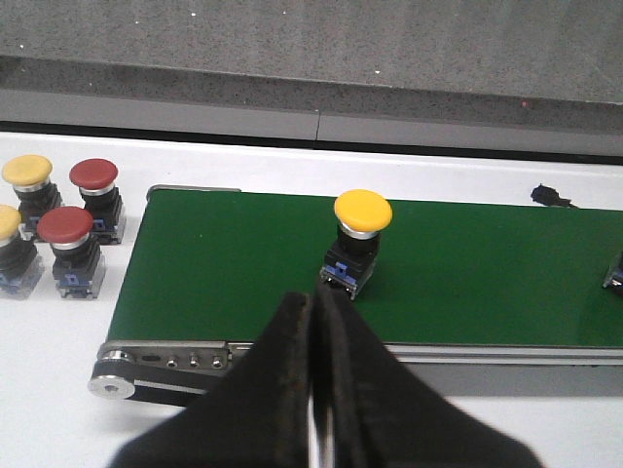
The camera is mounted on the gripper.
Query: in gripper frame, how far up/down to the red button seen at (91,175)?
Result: The TCP, moving up or down in the gripper frame to center on the red button seen at (91,175), needs to go 41 mm down.
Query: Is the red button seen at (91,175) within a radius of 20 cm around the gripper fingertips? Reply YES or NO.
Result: NO
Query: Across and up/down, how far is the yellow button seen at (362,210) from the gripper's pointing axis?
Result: Aligning the claw with the yellow button seen at (362,210) in the end effector's frame takes 36 mm to the right and 36 mm down.
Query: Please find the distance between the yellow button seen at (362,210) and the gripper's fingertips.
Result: Around 205 mm to the yellow button seen at (362,210).
